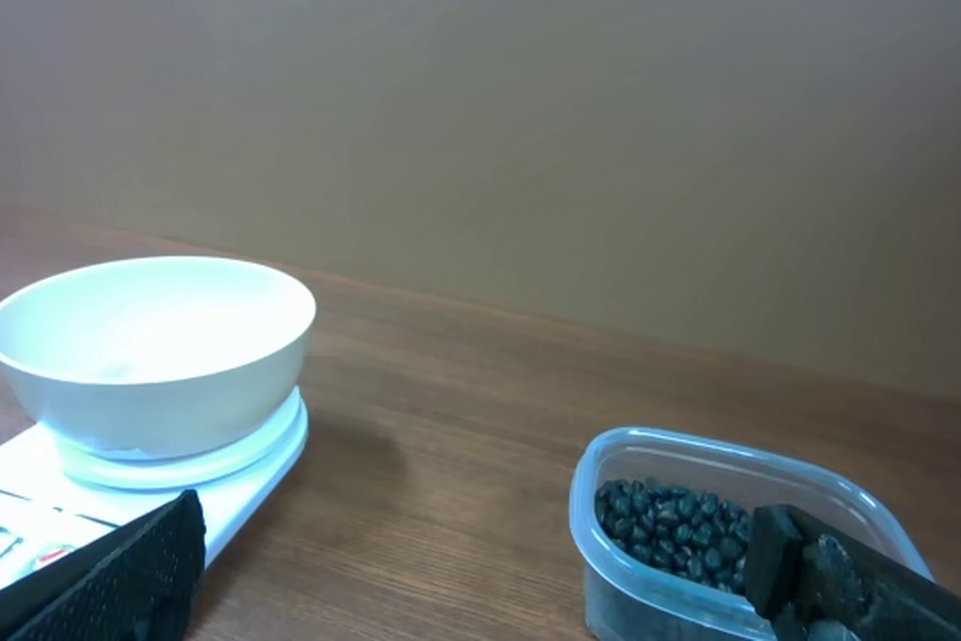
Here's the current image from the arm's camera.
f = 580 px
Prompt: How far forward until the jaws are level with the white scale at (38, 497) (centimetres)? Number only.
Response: 15.9

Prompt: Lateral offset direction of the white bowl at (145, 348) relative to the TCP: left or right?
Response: left

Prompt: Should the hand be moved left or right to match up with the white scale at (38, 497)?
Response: left

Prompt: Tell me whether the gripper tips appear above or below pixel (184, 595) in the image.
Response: above

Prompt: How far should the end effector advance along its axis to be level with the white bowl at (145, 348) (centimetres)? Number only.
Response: 27.4

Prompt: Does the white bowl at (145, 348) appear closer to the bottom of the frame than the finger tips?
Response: no

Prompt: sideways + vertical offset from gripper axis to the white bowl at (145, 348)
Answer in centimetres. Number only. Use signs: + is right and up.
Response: (-23.4, -10.9)

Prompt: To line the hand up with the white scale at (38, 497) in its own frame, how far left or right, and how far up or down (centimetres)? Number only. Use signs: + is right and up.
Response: (-23.5, -13.7)

